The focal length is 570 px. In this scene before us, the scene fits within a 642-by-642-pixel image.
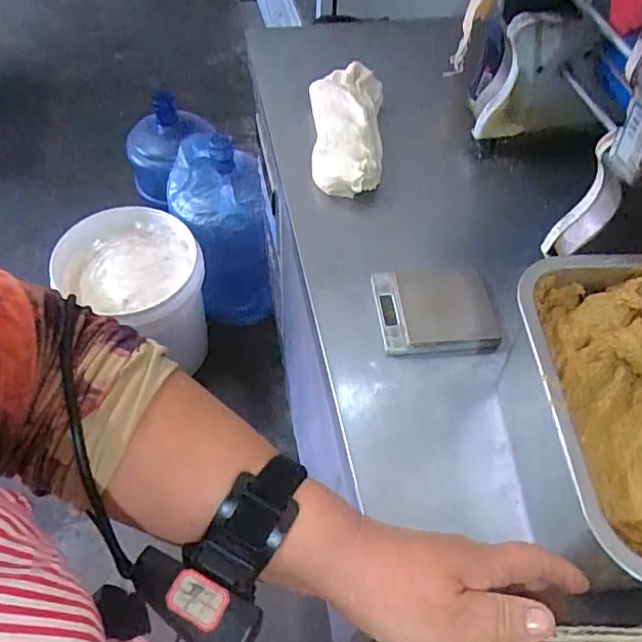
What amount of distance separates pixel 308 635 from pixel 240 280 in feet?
2.661

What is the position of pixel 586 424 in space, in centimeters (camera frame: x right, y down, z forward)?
(21.6, 8.4, 46.4)

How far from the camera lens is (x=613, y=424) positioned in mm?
478

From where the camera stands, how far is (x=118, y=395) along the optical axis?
0.295m

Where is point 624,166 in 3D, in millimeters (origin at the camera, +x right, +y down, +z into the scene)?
(284, -145, 532)

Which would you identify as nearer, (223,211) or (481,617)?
(481,617)

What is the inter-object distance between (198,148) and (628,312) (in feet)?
3.493

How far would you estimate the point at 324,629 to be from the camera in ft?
3.625

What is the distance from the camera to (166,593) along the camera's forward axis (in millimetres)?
286

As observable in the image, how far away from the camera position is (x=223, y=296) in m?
1.512

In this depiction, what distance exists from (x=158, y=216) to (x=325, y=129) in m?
0.644

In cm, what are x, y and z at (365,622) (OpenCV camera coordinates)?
(2.2, 14.9, 28.3)

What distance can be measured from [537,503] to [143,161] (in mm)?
1272

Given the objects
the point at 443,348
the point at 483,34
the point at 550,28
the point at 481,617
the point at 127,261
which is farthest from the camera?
the point at 127,261

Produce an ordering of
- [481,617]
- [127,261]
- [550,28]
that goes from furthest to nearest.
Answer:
[127,261] → [550,28] → [481,617]

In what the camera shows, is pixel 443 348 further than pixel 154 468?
Yes

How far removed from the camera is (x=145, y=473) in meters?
0.295

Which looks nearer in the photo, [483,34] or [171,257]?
[483,34]

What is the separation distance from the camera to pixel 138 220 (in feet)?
4.233

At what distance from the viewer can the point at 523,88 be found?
759 millimetres

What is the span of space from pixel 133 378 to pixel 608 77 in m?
0.751

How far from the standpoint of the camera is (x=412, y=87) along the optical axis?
3.510 feet

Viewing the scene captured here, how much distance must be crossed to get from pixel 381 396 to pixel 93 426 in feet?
1.186
